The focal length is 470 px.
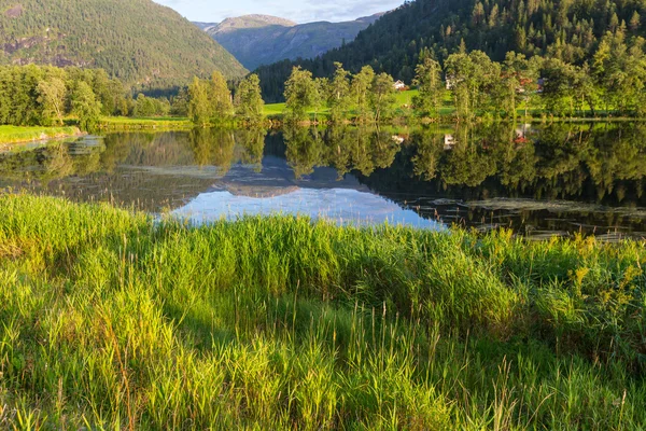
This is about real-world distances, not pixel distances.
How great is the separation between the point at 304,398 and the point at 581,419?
255 cm

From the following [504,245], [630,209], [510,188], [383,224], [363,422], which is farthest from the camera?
[510,188]

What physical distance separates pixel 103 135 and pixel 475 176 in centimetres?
6120

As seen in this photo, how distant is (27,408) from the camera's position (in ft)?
13.0

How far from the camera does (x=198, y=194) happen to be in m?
22.5

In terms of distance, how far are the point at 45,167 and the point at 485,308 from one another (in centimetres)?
3202

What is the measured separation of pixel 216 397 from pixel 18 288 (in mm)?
3561

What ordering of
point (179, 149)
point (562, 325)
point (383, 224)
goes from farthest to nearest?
point (179, 149) > point (383, 224) > point (562, 325)

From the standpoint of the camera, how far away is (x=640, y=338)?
5.79m

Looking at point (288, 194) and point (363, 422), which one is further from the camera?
point (288, 194)

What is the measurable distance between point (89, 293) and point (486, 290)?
568cm

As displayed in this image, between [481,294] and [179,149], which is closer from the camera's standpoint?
[481,294]

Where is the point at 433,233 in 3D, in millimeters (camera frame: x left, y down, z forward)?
(-2350, 378, 10062)

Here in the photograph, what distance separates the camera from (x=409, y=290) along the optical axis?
7.76m

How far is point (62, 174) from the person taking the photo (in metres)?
28.1

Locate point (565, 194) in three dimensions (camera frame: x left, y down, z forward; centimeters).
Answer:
(-1083, -94, 2108)

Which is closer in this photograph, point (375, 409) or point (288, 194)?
point (375, 409)

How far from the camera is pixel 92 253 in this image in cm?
857

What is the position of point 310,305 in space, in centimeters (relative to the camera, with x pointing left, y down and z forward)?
(20, 143, 751)

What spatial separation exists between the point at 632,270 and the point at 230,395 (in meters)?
5.94

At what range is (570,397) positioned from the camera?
4254 millimetres

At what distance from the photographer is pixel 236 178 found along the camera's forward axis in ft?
92.6

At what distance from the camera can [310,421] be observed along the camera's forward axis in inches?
158
